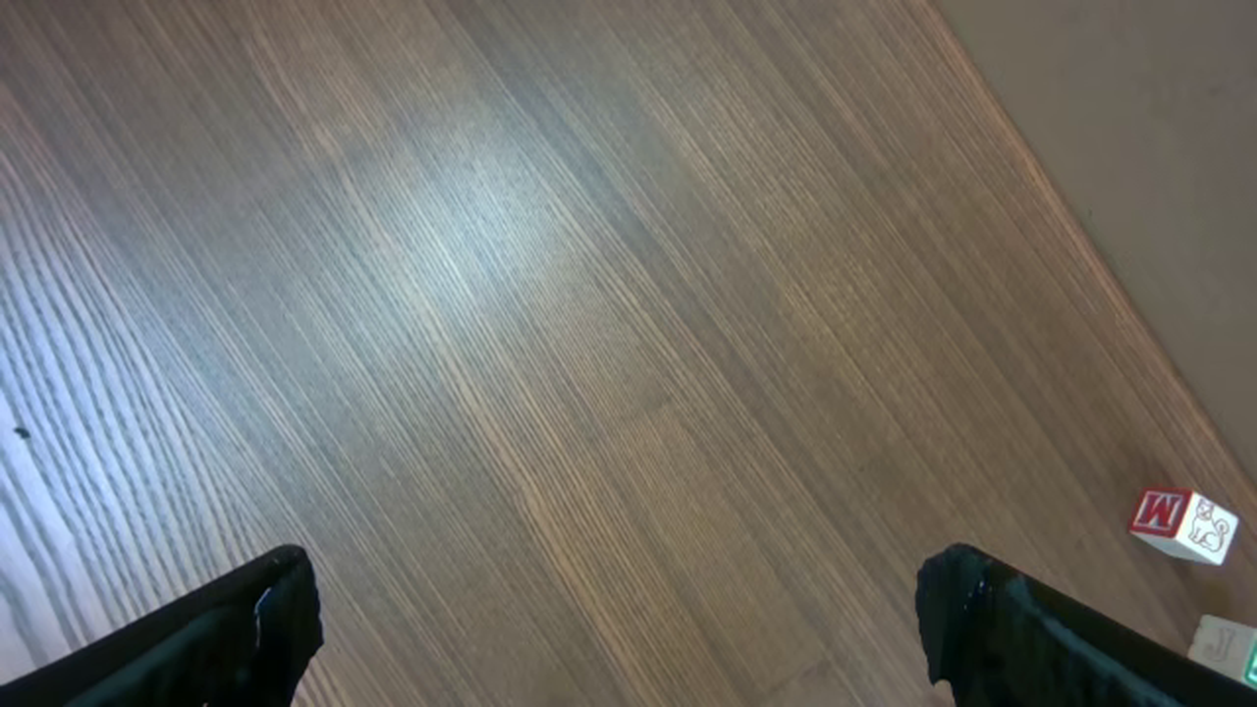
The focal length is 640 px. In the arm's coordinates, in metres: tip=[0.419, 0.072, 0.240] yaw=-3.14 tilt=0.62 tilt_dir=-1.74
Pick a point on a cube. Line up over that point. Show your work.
Cube: at (1181, 521)
Spot straight below the gripper: (567, 488)
Offset right in the picture ≈ 0.338 m
Offset up in the picture ≈ -0.015 m
Picture right, in the arm's axes = (cos(yaw), sin(yaw)) = (cos(-3.14), sin(-3.14)) = (-1.000, -0.002)
Picture up, in the arm's axes = (-sin(yaw), cos(yaw)) = (0.002, -1.000)
Move = offset right · picture right + offset up · picture up = 0.338 · (-1.000, -0.002) + (-0.015) · (0.002, -1.000) = (-0.338, 0.014) m
Goal = tip + move = (0.419, 0.072) + (-0.338, 0.014) = (0.081, 0.086) m
Length of the move = √((-0.338)² + 0.014²) = 0.338 m
Lined up already (within 0.02 m)? 0.338 ≥ 0.02, so no
